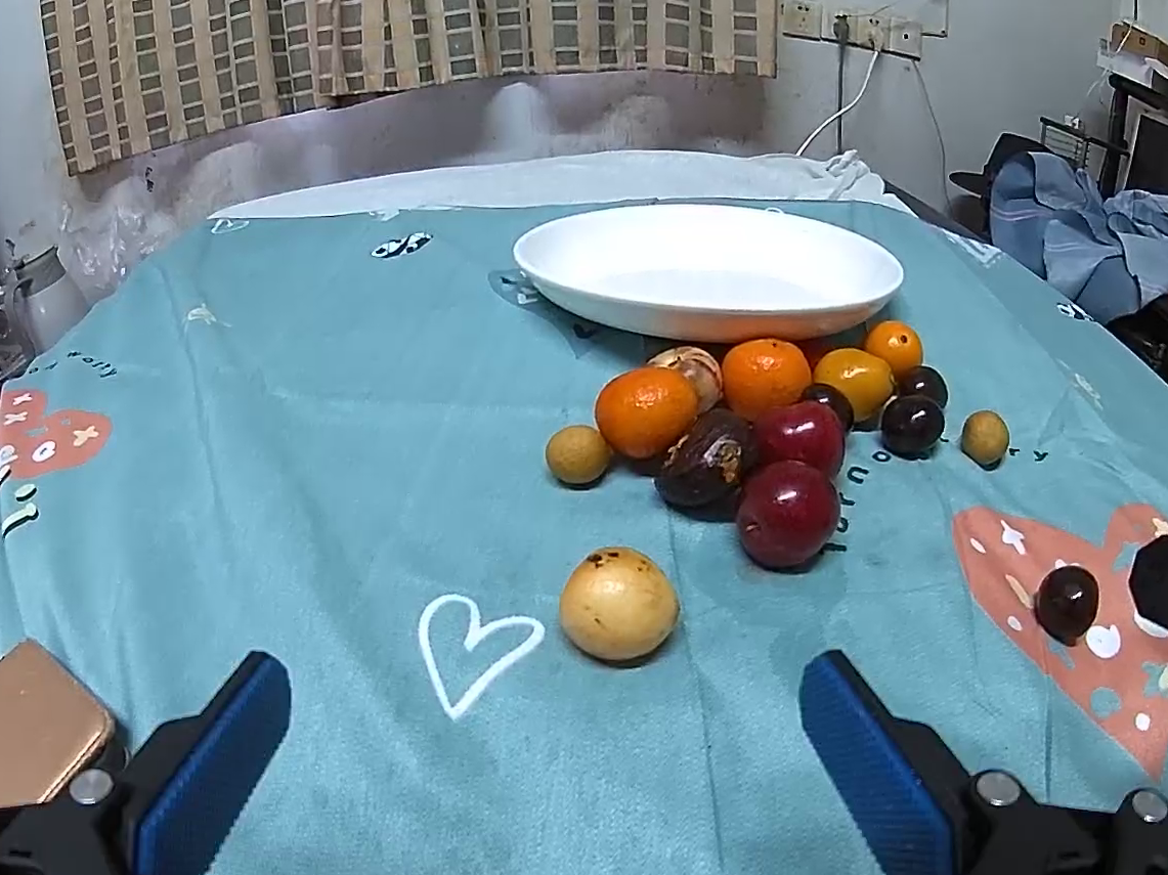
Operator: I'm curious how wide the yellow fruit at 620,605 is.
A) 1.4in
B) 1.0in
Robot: A)
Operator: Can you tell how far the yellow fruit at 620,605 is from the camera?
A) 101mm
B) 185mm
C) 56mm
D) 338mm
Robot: B)
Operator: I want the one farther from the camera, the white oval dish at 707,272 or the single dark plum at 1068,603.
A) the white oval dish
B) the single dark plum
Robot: A)
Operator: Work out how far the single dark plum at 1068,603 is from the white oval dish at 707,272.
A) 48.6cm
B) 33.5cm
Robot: B)
